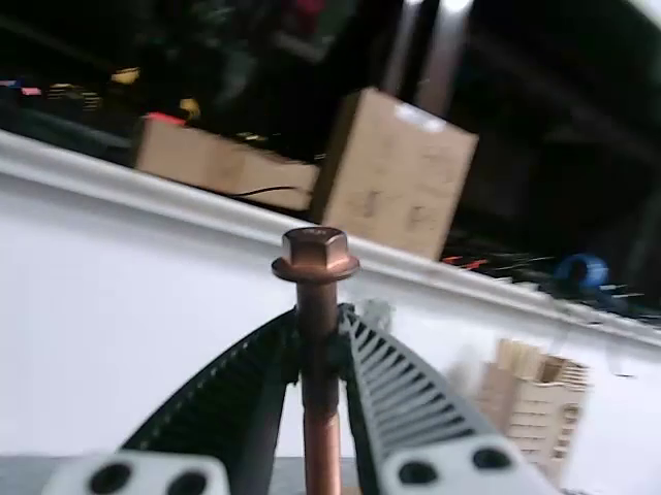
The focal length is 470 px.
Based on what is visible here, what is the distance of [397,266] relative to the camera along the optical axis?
58.3 cm

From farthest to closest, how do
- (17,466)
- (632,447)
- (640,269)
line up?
1. (640,269)
2. (632,447)
3. (17,466)

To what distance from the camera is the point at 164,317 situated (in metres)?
0.462

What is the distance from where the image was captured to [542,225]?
97.5 centimetres

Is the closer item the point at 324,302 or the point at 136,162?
the point at 324,302

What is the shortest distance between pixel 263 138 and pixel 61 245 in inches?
11.28

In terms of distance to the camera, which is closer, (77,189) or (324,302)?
(324,302)

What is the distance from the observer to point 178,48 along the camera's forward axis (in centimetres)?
54.7

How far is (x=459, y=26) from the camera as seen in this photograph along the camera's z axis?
688mm

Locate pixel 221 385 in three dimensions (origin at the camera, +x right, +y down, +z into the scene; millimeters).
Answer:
(-23, 29, 99)

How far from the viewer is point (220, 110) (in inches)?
22.77

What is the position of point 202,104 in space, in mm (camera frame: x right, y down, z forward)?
(-155, -174, 567)

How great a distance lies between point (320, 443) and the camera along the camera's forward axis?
120mm

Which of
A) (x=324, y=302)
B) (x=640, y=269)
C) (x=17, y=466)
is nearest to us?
(x=324, y=302)

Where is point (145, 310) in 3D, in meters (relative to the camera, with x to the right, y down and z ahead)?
(-0.179, 0.061, 0.452)

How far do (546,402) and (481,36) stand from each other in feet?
1.958

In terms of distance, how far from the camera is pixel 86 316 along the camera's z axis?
0.427m

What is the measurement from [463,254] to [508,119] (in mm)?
278

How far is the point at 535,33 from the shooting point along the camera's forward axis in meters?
0.849

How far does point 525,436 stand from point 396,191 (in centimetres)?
36.1

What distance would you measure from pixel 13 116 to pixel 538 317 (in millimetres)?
762

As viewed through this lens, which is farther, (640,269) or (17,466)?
(640,269)

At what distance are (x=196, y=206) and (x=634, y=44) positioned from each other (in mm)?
941
